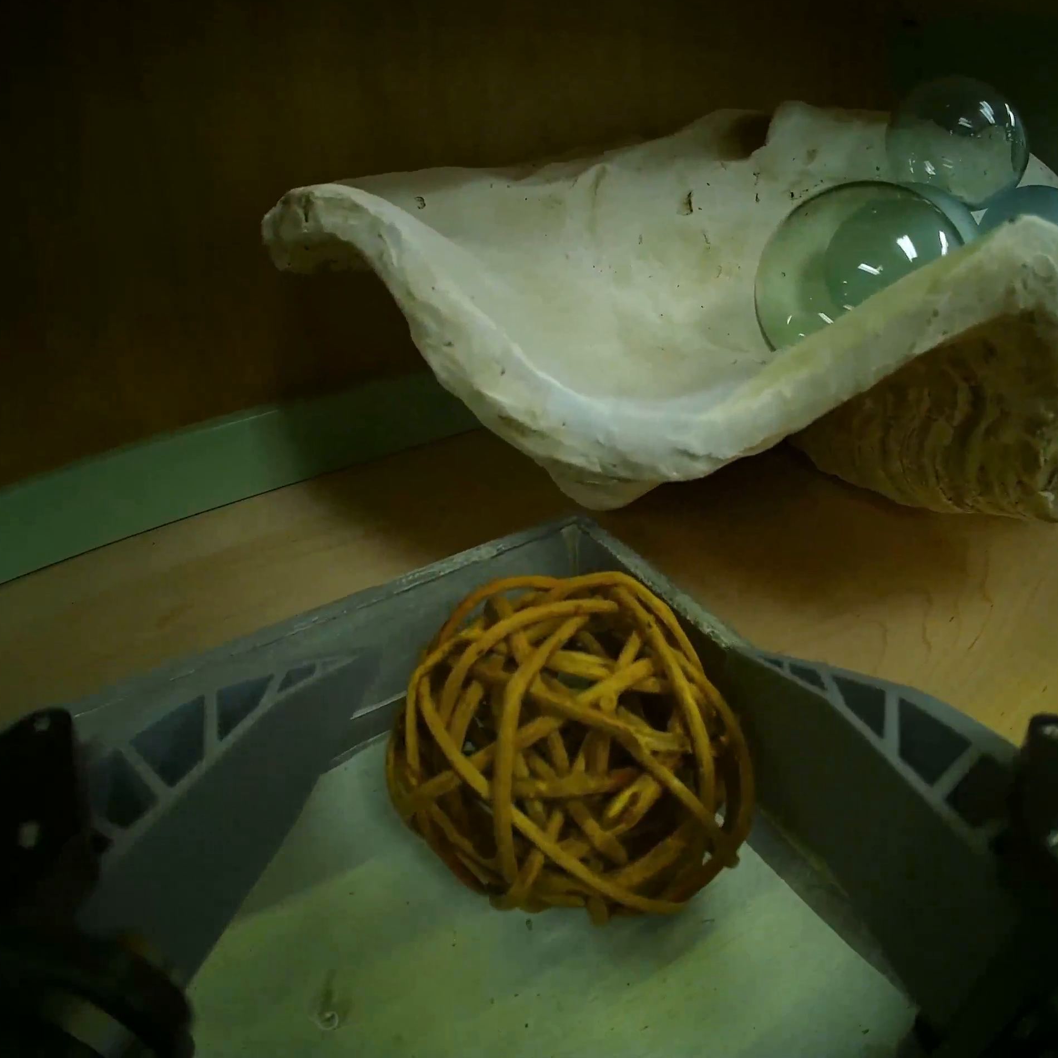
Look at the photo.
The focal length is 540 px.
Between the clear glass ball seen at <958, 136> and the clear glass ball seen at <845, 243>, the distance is 17.9 centimeters.
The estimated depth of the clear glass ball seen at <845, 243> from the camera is 23.2 centimeters.
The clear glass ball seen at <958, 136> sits 28.2 centimeters from the camera.
